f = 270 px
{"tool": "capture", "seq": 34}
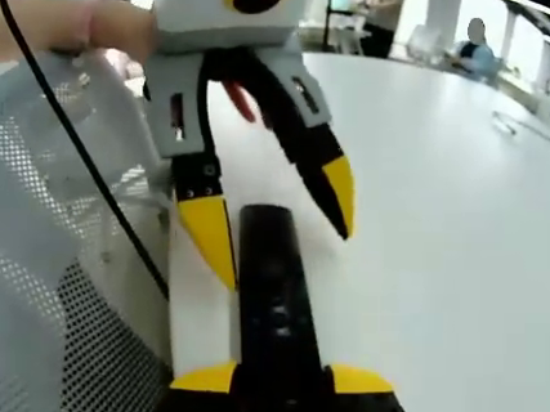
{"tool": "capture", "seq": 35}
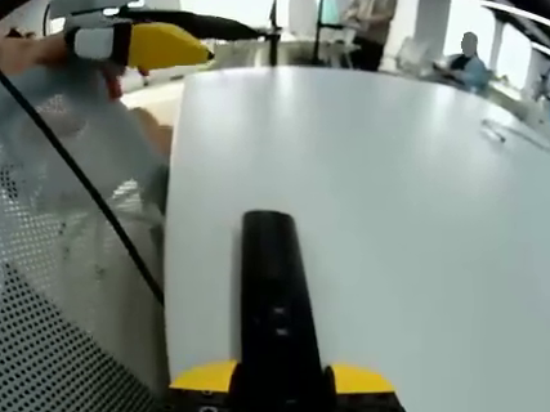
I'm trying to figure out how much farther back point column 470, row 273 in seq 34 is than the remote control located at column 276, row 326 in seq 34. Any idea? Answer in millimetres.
around 46 mm
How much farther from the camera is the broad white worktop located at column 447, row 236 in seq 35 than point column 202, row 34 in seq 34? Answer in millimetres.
83 mm
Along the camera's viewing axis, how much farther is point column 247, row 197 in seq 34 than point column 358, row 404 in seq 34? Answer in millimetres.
around 142 mm
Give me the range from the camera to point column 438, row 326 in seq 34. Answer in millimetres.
around 130 mm
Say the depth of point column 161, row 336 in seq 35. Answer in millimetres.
around 143 mm
